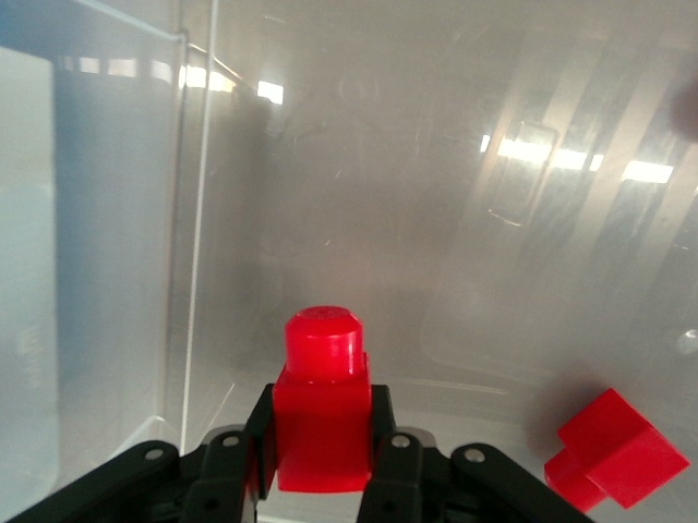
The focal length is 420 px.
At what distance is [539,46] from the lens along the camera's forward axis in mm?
174

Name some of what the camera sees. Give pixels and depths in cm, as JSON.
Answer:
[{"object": "red block", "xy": [323, 398], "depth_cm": 13.5}]

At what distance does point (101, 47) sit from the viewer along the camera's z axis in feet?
0.59

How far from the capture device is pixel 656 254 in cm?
19.7

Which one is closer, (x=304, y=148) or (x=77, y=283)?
(x=304, y=148)

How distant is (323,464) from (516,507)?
0.212ft

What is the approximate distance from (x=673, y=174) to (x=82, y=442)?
0.33 metres

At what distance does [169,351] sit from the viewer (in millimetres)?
219

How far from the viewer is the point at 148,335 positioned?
0.22 meters

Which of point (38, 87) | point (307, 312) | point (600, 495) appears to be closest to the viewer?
point (307, 312)

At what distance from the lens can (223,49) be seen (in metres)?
0.18

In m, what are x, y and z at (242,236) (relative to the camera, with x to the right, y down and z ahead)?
(-0.052, -0.014, 0.201)

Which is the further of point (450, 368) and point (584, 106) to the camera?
point (450, 368)

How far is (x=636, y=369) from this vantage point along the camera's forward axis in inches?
8.41

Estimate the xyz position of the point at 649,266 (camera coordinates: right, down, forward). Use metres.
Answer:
(0.141, 0.000, 0.199)

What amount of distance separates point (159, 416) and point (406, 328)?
0.14 meters

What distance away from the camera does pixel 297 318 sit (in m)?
0.15

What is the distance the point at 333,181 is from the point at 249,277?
62mm
